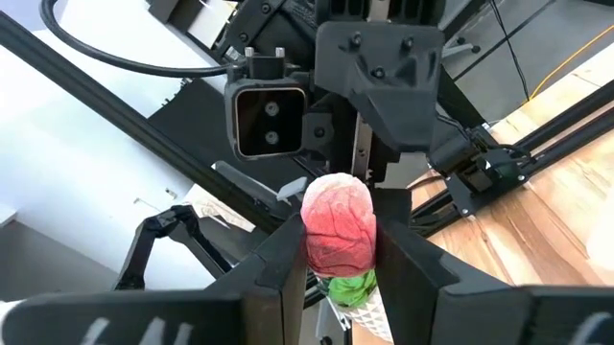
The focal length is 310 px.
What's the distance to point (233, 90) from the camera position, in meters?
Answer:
0.163 meters
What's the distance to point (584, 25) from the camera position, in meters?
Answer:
1.885 meters
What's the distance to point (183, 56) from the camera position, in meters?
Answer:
3.338 meters
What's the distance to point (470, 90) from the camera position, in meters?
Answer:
2.423 meters
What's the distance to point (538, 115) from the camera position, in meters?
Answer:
0.597 meters
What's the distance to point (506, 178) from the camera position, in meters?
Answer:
0.535 meters
